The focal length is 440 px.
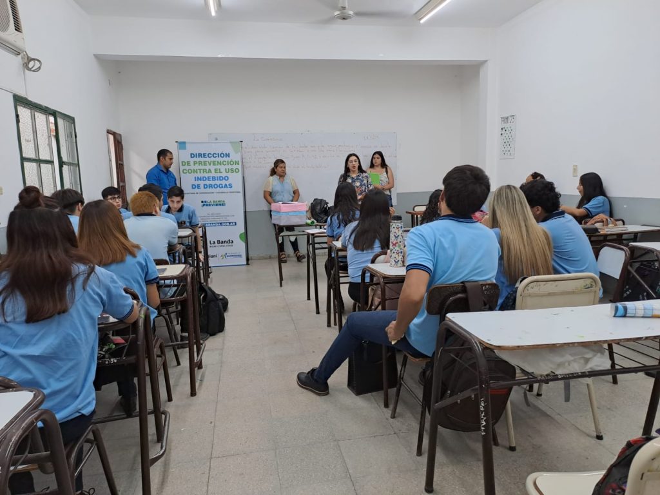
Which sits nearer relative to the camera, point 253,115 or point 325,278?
point 325,278

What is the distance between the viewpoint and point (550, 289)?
175cm

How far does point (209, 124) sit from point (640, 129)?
530cm

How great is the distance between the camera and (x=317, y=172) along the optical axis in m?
6.82

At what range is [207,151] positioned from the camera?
19.8 feet

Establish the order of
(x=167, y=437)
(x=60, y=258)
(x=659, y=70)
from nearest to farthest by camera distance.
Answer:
(x=60, y=258) < (x=167, y=437) < (x=659, y=70)

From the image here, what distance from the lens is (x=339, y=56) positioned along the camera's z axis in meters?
5.87

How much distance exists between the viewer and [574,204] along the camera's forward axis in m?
4.97

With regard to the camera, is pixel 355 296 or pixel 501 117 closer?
pixel 355 296

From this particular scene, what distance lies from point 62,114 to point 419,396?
4.07 meters

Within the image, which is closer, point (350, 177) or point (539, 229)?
point (539, 229)

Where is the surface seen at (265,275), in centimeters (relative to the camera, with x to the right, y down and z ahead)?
(-82, 35, 556)

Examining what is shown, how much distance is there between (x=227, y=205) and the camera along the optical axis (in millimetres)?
6168

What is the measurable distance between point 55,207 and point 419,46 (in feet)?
16.5

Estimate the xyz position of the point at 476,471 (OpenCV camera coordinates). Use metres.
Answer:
(0.58, 0.88, 1.73)

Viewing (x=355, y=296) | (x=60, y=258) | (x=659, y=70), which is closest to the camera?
(x=60, y=258)

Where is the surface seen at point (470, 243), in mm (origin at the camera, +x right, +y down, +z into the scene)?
(545, -14, 1709)

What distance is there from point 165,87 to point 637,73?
5.72 m

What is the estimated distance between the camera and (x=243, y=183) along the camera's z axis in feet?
21.7

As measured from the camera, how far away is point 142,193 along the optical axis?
9.96 feet

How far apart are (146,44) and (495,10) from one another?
14.3ft

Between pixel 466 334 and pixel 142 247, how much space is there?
162 cm

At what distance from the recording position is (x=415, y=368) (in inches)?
106
